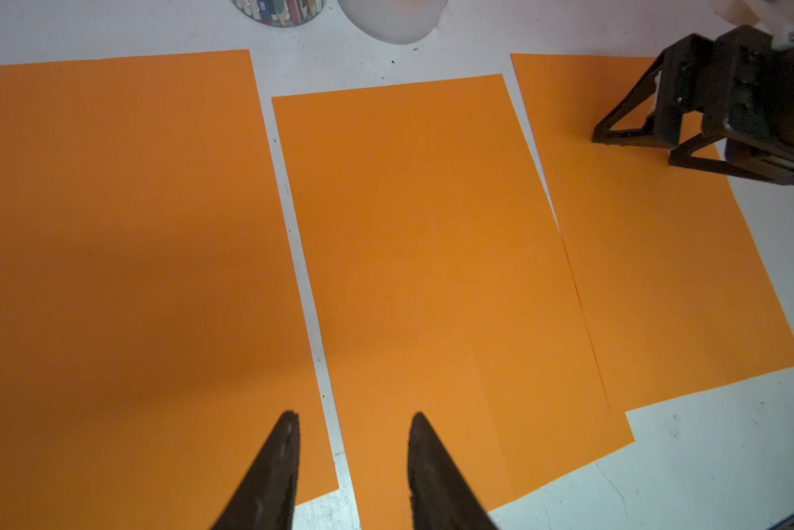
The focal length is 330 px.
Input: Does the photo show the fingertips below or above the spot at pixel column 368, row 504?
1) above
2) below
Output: 1)
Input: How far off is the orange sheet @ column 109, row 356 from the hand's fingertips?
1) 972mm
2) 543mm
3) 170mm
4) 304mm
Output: 3)
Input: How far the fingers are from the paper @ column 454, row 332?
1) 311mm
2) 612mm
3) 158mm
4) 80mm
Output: 3)
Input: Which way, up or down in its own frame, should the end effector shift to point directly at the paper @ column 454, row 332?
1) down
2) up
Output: 1)
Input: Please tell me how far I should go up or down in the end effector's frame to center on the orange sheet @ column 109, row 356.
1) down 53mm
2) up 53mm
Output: 1)
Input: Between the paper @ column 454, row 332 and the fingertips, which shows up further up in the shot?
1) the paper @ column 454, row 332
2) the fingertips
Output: 1)
